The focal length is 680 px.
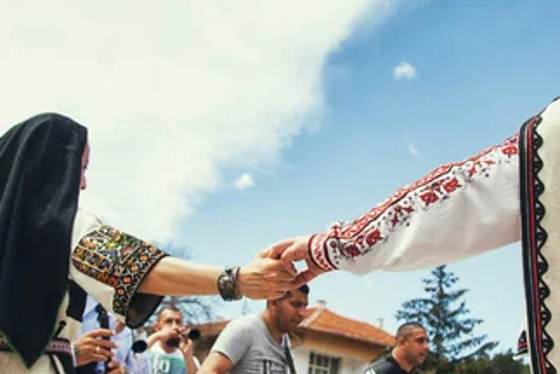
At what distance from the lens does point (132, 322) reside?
2.32m

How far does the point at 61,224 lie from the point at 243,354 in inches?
114

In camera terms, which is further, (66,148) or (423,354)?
(423,354)

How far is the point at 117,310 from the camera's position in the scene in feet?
7.47

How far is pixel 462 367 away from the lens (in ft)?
126

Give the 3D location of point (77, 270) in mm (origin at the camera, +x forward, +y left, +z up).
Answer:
(2326, 685, -286)

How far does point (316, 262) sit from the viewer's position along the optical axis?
232cm

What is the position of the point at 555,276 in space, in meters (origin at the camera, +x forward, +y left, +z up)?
(1.68, -0.70, -0.23)

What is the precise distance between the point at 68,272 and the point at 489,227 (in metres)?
1.38

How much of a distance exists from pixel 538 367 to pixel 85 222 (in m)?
1.56

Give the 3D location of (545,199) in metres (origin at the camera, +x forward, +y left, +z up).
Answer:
(1.73, -0.69, -0.03)

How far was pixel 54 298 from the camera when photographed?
2.25 meters

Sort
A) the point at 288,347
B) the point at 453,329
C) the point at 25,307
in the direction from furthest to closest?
1. the point at 453,329
2. the point at 288,347
3. the point at 25,307

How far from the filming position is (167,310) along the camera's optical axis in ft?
23.5

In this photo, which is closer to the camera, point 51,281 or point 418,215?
point 418,215

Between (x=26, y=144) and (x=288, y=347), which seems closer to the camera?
(x=26, y=144)

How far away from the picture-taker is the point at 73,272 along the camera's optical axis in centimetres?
233

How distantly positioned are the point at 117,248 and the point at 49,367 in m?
0.44

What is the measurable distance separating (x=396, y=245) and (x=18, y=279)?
3.95 feet

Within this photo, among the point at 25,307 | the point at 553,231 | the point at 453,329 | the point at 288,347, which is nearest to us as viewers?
the point at 553,231

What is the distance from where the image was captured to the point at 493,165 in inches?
72.6

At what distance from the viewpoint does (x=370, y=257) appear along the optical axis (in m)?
2.05

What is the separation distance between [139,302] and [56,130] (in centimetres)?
69
